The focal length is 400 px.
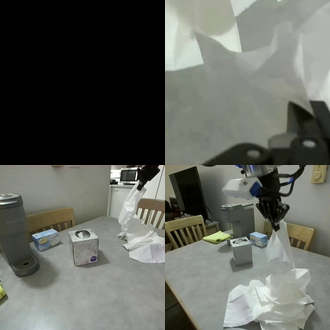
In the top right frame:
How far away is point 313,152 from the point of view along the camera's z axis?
0.405 ft

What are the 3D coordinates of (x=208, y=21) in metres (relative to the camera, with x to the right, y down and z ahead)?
(-0.034, -0.052, 0.342)

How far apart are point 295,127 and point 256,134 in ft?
1.509

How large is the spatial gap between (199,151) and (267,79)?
471mm

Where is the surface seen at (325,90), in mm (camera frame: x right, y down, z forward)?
(34, 4, 172)

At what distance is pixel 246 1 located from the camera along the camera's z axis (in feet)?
1.469

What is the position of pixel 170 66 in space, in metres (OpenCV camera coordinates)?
(-0.069, -0.014, 0.353)

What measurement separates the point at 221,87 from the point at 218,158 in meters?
0.430

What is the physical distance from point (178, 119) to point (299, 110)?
44.5 centimetres

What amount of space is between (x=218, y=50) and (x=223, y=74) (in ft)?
0.132

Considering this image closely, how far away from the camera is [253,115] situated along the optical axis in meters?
0.581

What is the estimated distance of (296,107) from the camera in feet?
0.528

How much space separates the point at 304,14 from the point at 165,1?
204mm

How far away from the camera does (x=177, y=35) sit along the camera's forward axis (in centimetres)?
34.1

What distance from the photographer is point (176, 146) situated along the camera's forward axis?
0.620m

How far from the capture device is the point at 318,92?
17.1 cm

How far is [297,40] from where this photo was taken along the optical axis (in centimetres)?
17.8

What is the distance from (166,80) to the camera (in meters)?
0.538
